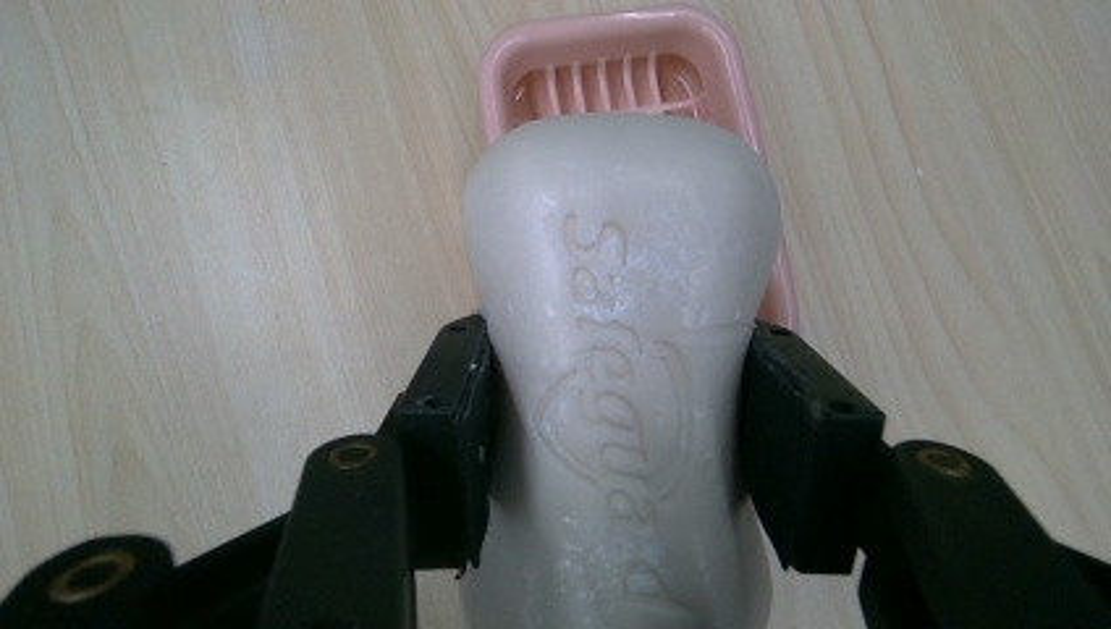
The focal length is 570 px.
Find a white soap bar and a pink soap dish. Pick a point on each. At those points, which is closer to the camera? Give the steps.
White soap bar: at (622, 203), depth: about 7.0 cm
Pink soap dish: at (645, 58), depth: about 18.3 cm
Depths: 7.0 < 18.3
Closer to the camera: white soap bar
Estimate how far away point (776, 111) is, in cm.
21.4
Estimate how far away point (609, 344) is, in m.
0.07
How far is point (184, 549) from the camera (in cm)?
18.5
